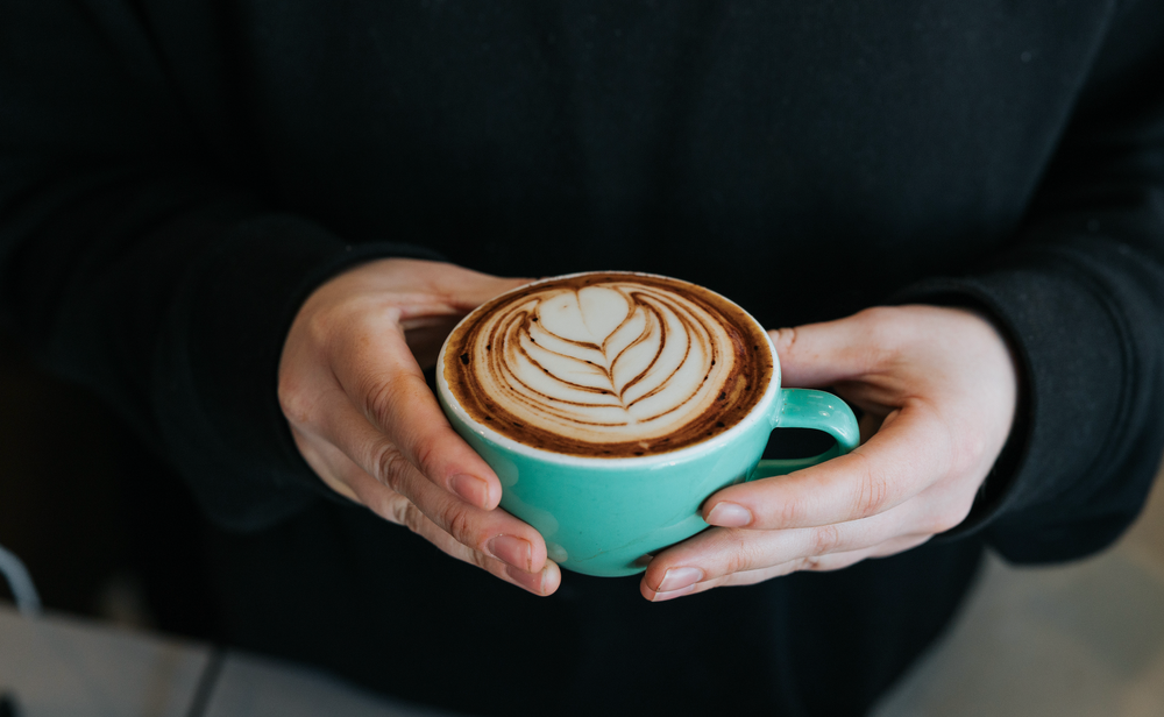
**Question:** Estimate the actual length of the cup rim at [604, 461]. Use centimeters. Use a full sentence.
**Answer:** The longest side of the cup rim at [604, 461] is approximately 9.9 cm.

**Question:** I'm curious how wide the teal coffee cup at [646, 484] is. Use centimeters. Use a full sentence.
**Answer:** Edge to edge, the teal coffee cup at [646, 484] spans 10.8 cm.

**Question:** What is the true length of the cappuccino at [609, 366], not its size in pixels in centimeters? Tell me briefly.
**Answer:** The estimated length of the cappuccino at [609, 366] is 10.9 cm.

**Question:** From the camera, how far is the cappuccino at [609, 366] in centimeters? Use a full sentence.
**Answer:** The distance from the camera to the cappuccino at [609, 366] comes out to 30.2 cm.

